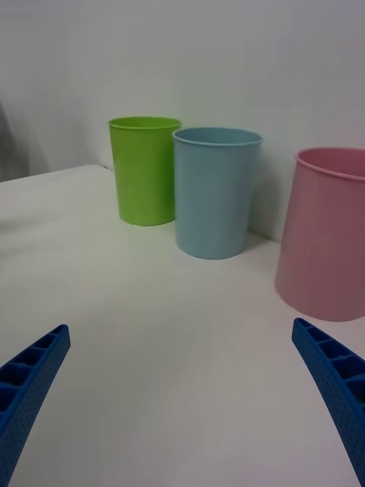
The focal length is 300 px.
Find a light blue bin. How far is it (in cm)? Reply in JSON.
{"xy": [215, 193], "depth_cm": 51.7}
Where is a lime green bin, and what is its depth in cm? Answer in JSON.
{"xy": [144, 171], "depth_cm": 63.7}
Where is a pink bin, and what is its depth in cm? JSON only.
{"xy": [327, 236], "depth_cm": 38.9}
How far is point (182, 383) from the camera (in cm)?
35.4
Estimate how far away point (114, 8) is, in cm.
77.3
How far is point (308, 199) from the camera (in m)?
0.393
